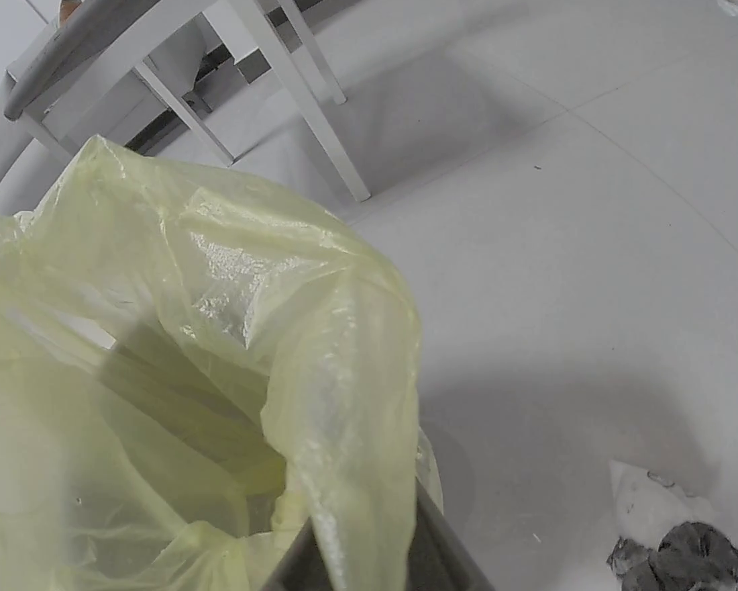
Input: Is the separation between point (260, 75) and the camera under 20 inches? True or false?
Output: False
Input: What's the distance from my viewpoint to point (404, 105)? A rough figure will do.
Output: Close to 25 inches.
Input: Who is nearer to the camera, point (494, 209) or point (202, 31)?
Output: Point (494, 209) is closest.
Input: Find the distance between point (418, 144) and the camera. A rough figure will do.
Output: Approximately 22 inches.
